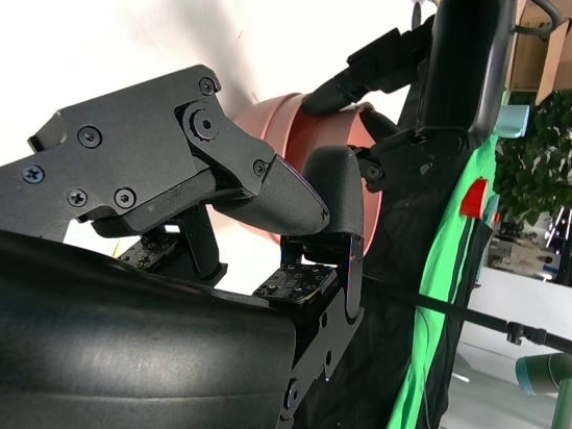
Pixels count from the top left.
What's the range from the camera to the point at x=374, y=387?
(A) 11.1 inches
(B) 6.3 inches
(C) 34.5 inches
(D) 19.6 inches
(C)
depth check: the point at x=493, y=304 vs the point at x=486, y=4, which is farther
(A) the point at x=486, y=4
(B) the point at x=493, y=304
(B)
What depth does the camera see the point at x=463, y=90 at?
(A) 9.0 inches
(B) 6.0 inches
(A)
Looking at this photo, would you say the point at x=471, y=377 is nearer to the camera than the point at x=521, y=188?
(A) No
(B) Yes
(B)
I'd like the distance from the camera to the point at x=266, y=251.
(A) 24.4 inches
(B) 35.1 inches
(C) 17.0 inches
(C)
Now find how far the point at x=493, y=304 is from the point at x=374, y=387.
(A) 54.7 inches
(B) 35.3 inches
(A)
